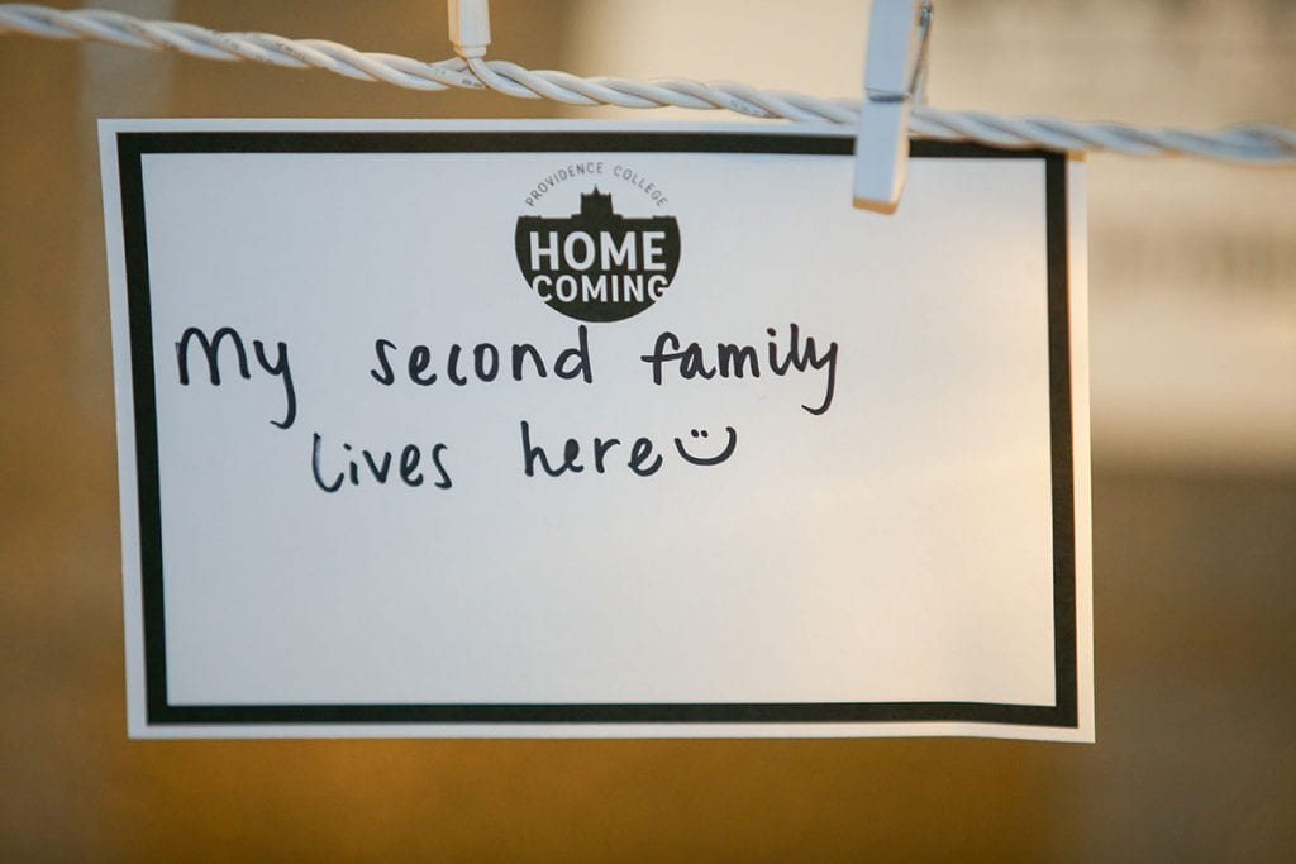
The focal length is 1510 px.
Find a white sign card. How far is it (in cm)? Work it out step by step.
Pixel: (599, 432)
Edges: (124, 409), (1081, 463)
Size in the image = sqrt((1081 - 124)^2 + (463 - 409)^2) = 959 px
Physical size: about 17.4 cm
Depth = focal length * physical size / size in the image = 1510 * 17.4 / 959 = 27.4 cm
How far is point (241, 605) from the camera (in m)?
0.28
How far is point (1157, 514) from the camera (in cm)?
29.1
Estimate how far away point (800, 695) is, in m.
0.28
